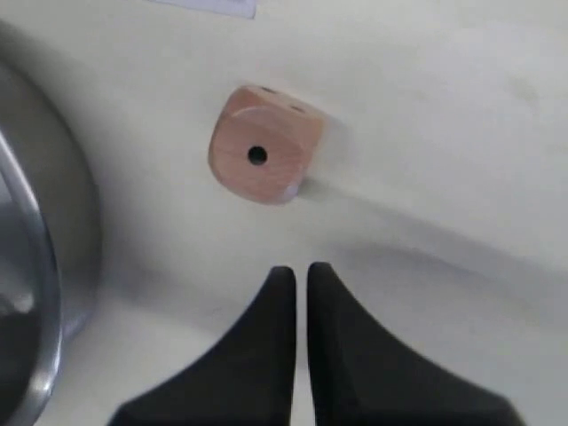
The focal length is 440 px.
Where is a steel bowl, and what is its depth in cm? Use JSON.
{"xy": [50, 221], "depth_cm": 12.7}
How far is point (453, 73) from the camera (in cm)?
13.9
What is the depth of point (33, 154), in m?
0.130
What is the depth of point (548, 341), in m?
0.158
